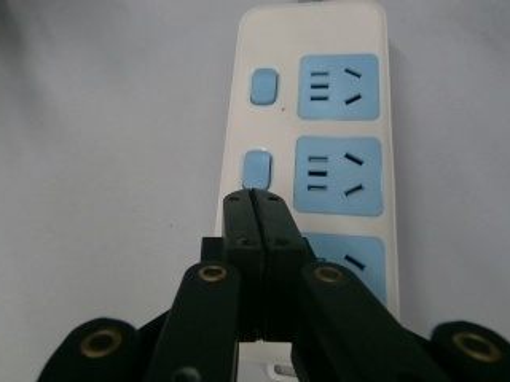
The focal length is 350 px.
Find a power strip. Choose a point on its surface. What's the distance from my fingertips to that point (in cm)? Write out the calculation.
Where the fingertips would meet: pixel (242, 211), depth ≈ 11.2 cm
Power strip: pixel (309, 152), depth ≈ 14.6 cm
Forward = object depth - fingertip depth = 14.6 - 11.2 = 3.4 cm
Right of the fingertips ≈ 3.1 cm
Down from the fingertips ≈ -2.3 cm
Total distance = √(forward² + right² + down²) = √(3.4² + 3.1² + (-2.3)²) = 5.1 cm
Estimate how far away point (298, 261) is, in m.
0.071
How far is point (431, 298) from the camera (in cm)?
14.6
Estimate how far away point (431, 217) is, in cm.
15.6
